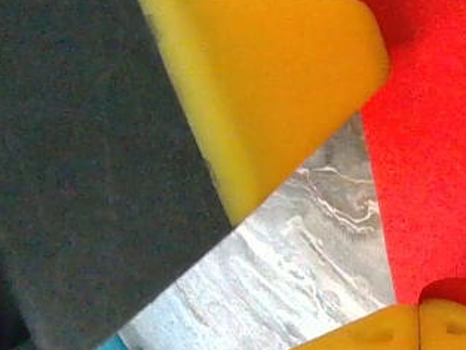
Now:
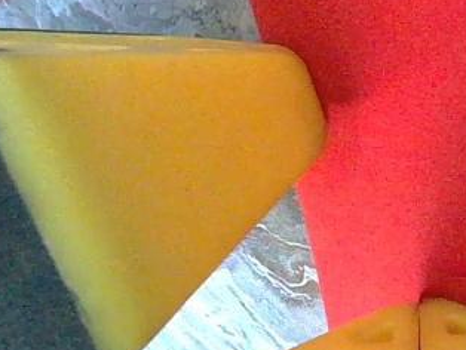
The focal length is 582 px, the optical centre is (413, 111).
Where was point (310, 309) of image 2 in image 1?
[374, 240]
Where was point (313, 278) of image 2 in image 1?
[376, 211]
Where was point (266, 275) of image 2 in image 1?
[334, 214]
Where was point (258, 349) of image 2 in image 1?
[326, 288]
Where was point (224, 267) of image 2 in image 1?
[298, 212]
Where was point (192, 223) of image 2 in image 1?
[291, 121]
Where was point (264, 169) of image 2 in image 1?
[344, 90]
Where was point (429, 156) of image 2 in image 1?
out of view
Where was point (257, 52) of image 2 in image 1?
[337, 0]
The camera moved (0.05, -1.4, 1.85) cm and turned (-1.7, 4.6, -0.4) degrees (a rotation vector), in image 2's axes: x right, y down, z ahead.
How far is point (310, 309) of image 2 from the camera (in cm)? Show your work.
Match in image 1: (374, 240)
Lens distortion: small
With the camera's turn undone = (374, 240) rotated by (1.7, -4.6, 0.4) degrees = (326, 223)
Disparity in y = 223 - 309 = -86 px
Pixels from centre = 223 - 111 = 112 px
Depth = (focal length · move down - pixels from centre · move ahead) / disparity = (582 · (-1.4) - 112 · 1.85) / (-86) = (-814.8 - 207.2) / (-86) = -1022 / (-86) = 11.9 cm
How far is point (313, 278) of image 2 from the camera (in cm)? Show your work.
Match in image 1: (376, 211)
Lens distortion: small
With the camera's turn undone = (376, 211) rotated by (1.7, -4.6, 0.4) degrees = (328, 194)
Disparity in y = 194 - 278 = -84 px
Pixels from centre = 194 - 111 = 83 px
Depth = (focal length · move down - pixels from centre · move ahead) / disparity = (582 · (-1.4) - 83 · 1.85) / (-84) = (-814.8 - 153.55) / (-84) = -968.35 / (-84) = 11.5 cm
